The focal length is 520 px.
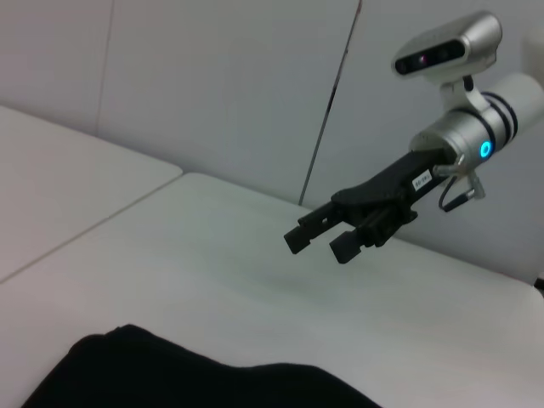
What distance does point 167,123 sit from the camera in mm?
854

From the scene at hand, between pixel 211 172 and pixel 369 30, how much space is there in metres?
0.331

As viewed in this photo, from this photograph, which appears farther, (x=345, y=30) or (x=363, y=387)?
(x=345, y=30)

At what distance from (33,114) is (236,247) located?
49.2cm

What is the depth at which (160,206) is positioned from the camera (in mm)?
703

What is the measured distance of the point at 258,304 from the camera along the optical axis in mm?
549

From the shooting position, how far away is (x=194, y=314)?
50.5cm

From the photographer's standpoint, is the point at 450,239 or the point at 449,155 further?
the point at 450,239

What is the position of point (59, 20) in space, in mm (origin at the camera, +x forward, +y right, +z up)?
(838, -331, 299)

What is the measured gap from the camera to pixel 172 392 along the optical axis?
0.401 m

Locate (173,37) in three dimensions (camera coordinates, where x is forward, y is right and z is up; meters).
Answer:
(0.805, -0.143, 0.262)

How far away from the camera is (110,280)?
0.522 meters

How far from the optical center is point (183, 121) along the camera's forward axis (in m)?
0.847

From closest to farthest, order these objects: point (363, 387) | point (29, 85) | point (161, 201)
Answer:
1. point (363, 387)
2. point (161, 201)
3. point (29, 85)

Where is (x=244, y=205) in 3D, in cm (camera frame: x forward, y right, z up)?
(78.4, -3.4, 0.3)

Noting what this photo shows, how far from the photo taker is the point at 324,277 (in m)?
0.639

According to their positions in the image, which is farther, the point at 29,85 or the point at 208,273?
the point at 29,85

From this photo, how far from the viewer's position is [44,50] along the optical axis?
33.91 inches

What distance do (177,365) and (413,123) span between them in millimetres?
510

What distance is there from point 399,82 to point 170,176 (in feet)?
1.214

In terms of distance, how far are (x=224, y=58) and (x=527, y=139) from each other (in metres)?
0.455

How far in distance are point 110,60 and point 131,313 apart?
0.506 meters

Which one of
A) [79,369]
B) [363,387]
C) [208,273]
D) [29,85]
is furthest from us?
[29,85]
